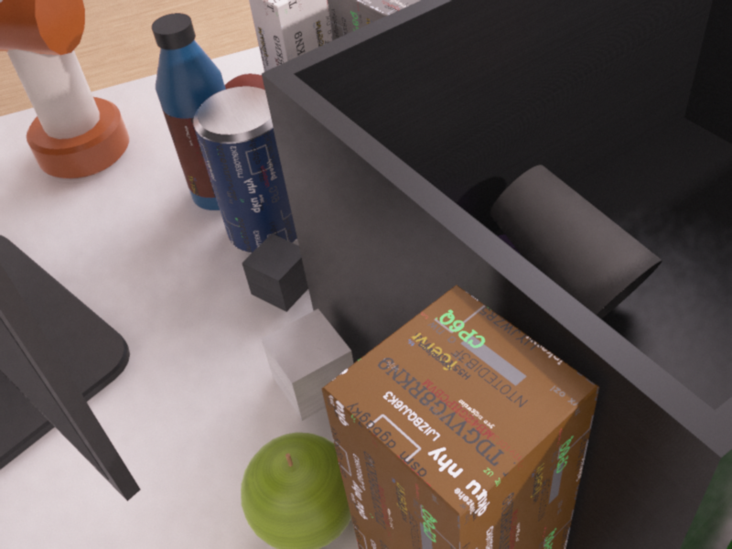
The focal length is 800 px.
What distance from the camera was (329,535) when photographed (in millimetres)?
454

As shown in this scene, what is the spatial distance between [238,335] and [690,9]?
430mm

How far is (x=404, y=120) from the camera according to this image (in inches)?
20.01

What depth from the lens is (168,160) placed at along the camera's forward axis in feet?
2.468

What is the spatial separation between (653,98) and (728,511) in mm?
429

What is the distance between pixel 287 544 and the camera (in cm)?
45.0

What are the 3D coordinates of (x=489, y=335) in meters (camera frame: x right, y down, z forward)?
(0.049, 0.024, 0.318)

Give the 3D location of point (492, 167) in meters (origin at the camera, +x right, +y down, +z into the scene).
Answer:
(0.093, -0.079, 0.593)

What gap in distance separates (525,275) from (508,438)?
0.069m

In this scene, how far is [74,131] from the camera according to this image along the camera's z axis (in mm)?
728

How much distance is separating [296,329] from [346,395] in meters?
0.240

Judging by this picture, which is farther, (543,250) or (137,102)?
(137,102)

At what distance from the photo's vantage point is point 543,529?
1.152ft

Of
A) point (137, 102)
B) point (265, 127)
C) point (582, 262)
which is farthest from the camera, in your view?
point (137, 102)

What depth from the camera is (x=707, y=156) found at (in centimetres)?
68.2

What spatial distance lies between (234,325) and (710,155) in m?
0.423

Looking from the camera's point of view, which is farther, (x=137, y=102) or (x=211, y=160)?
(x=137, y=102)

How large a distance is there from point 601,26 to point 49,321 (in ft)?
1.519

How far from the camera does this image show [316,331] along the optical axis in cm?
53.9

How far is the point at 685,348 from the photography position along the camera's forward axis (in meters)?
0.552

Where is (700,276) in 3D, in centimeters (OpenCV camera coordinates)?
(24.7, 0.2, 59.4)

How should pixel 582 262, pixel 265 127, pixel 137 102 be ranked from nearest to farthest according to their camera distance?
pixel 582 262, pixel 265 127, pixel 137 102
